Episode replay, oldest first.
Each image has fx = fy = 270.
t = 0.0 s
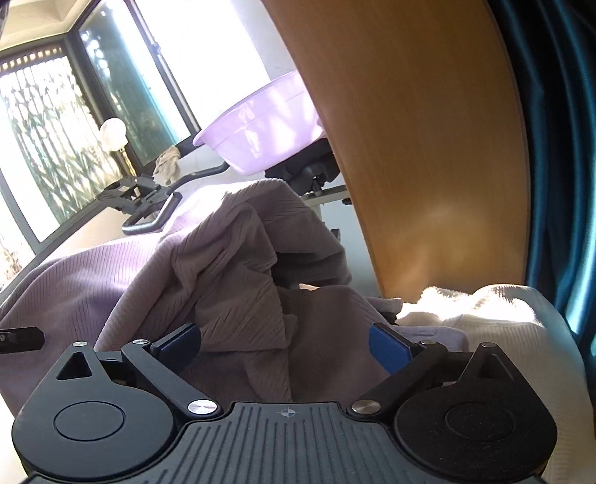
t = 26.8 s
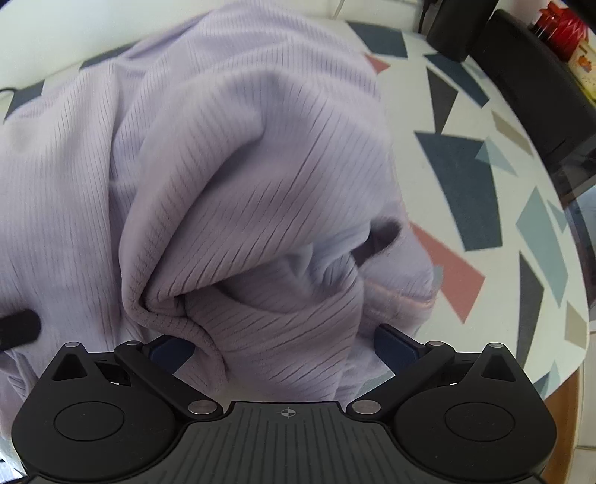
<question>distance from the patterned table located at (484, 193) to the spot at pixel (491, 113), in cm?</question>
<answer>19.4</answer>
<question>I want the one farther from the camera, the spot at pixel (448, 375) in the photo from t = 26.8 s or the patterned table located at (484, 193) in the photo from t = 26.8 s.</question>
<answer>patterned table located at (484, 193) in the photo from t = 26.8 s</answer>
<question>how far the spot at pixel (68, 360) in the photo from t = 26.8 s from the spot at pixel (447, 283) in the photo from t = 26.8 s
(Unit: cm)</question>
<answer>27.2</answer>
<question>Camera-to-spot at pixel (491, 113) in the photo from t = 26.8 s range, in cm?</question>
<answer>31.0</answer>
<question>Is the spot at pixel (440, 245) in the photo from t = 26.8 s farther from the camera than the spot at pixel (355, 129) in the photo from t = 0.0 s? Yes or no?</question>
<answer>No.</answer>
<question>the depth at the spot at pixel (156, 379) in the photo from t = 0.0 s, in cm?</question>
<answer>6.6</answer>
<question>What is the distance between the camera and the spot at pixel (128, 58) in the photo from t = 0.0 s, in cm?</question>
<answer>113.0</answer>
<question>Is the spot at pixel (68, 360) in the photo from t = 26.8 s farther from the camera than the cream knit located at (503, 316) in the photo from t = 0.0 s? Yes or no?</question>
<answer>No.</answer>
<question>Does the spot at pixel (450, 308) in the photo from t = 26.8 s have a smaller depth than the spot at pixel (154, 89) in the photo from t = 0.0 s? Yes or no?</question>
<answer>Yes.</answer>
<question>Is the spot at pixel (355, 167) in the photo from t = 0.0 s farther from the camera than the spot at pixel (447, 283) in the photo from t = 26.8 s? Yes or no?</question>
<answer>Yes.</answer>
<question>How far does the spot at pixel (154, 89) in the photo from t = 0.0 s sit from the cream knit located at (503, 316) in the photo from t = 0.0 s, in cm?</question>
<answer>173.3</answer>
